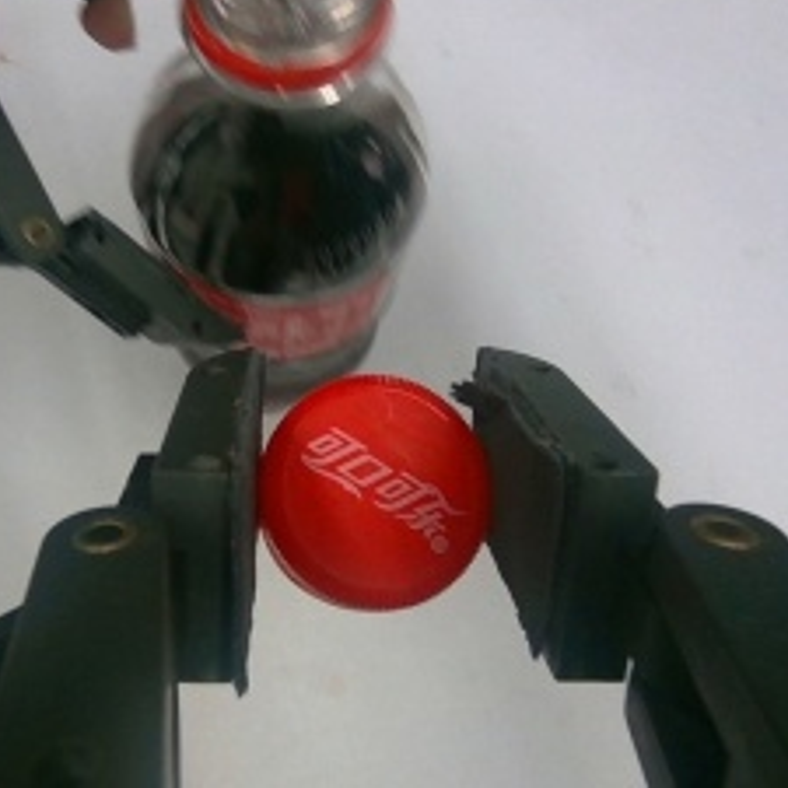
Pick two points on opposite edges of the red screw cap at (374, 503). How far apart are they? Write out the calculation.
True size ≈ 2.7 cm
Edges: (374, 376), (374, 611)
Apparent size = 611 - 376 = 235 px
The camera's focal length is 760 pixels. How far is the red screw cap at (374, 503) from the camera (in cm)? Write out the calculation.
Distance from the camera = focal length × true size / apparent size = 760 × 2.7 / 235 = 8.7 cm
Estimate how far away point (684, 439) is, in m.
0.285
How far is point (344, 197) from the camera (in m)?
0.136
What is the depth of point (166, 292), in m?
0.153
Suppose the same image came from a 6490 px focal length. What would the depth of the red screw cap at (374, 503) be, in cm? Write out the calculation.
Distance from the camera = focal length × true size / apparent size = 6490 × 2.7 / 235 = 74.6 cm
